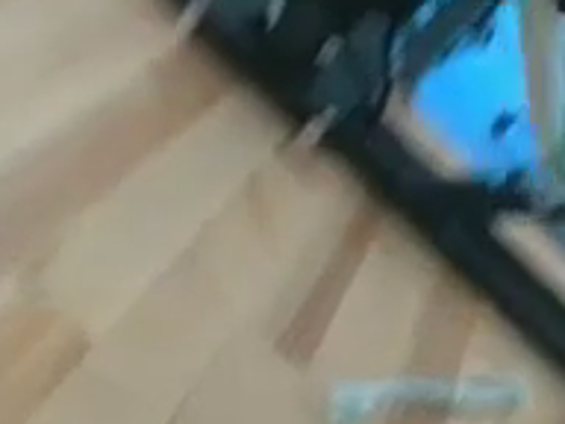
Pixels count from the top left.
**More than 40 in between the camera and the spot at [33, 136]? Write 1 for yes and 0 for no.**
0

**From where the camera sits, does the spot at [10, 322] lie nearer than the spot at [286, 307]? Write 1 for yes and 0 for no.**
1

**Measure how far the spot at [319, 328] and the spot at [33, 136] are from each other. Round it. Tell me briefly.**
Close to 7 in.

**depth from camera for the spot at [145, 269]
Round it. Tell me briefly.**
Depth: 18 in.

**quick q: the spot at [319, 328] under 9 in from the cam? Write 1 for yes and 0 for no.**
0

